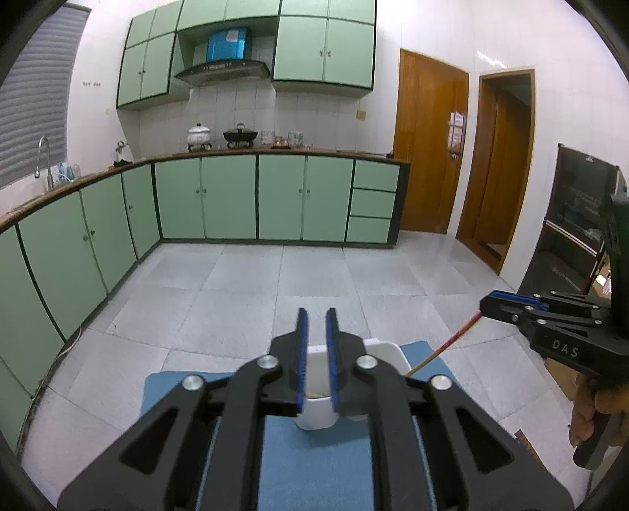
Q1. is the spot at [222, 252] more distant from the lens than the spot at [127, 271]
A1. Yep

Q2. Depth reading at the spot at [495, 126]? Reply in plain English.
A2. Depth: 1.88 m.

Q3. Depth comparison between the spot at [364, 396] and the spot at [231, 106]: which is farther? Reply in plain English.
A3. The spot at [231, 106] is the farther one.

